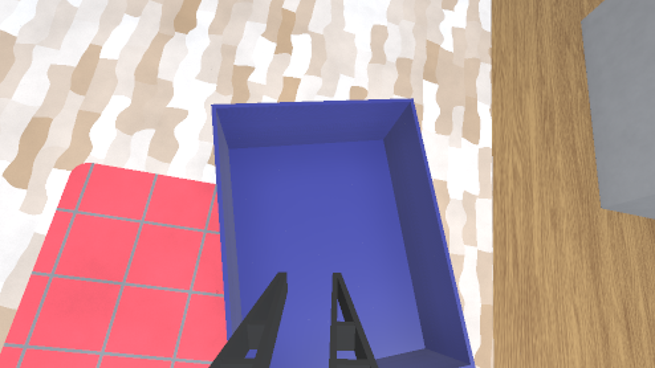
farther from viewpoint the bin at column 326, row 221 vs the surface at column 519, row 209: The surface at column 519, row 209
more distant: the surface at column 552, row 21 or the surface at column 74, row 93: The surface at column 552, row 21
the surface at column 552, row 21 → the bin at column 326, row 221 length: 170.8 cm
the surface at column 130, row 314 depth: 24.6 cm
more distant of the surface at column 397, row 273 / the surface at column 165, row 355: The surface at column 397, row 273
